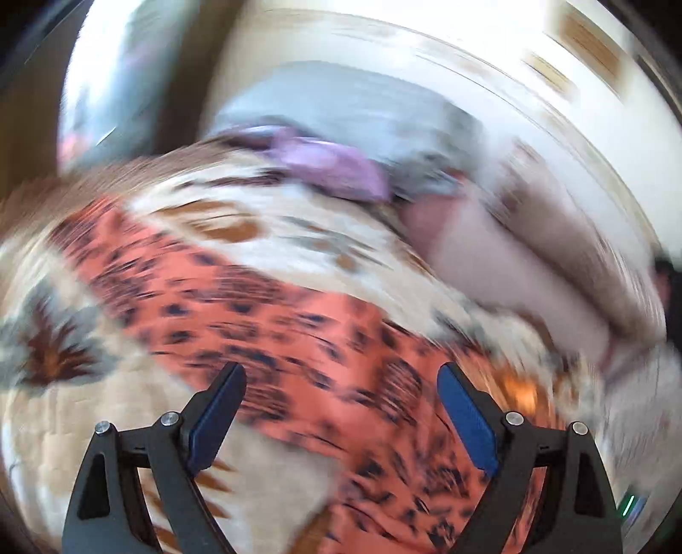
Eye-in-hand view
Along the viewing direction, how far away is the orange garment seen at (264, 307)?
25.0 cm
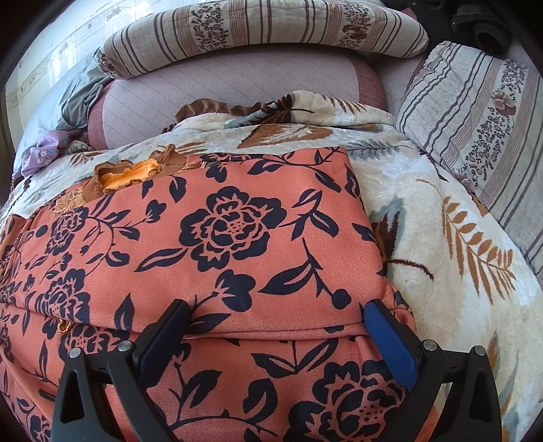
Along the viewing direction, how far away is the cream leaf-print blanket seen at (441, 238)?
14.0 cm
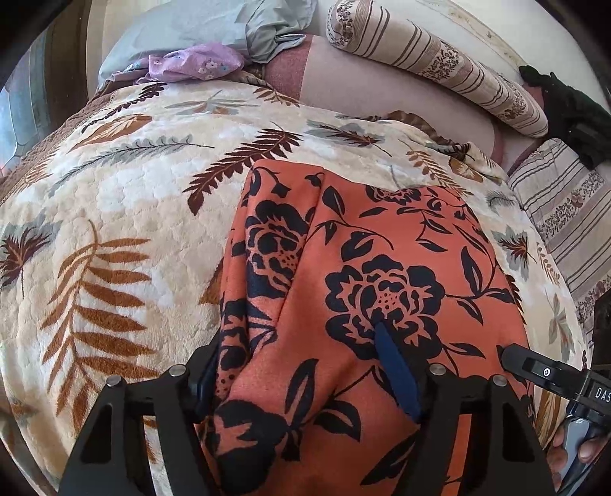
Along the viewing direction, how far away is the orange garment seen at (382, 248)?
13.6 cm
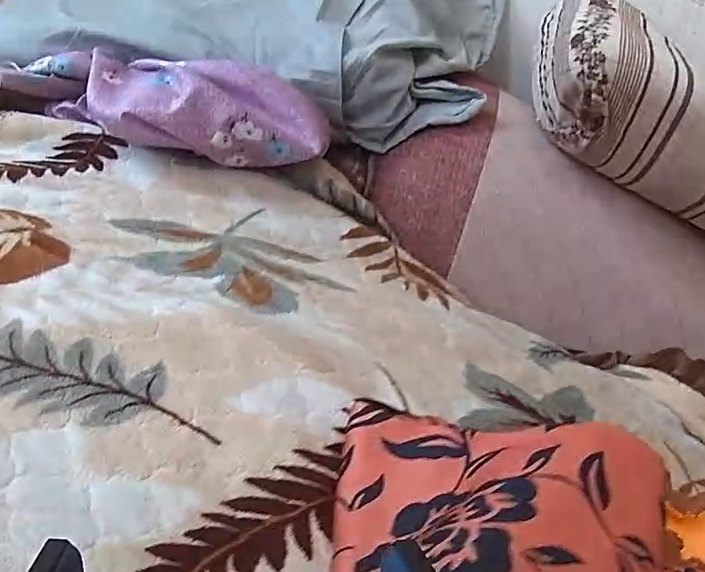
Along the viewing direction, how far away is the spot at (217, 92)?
44.7 cm
